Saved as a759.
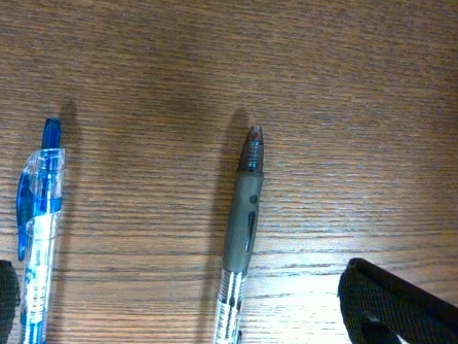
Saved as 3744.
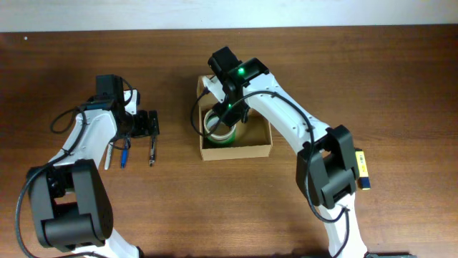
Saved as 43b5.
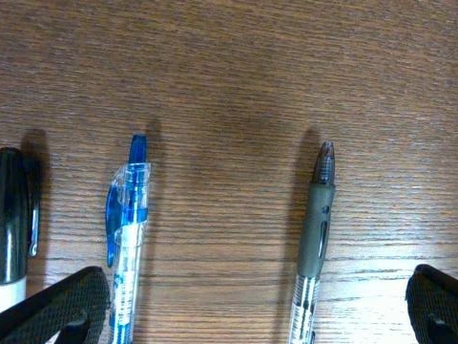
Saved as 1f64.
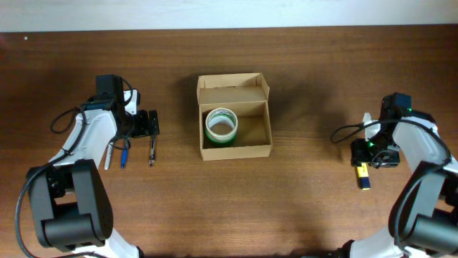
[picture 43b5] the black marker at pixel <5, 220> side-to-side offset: left by 0.092 metres
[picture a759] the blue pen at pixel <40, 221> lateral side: left
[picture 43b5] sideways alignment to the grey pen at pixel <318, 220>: right by 0.023 metres
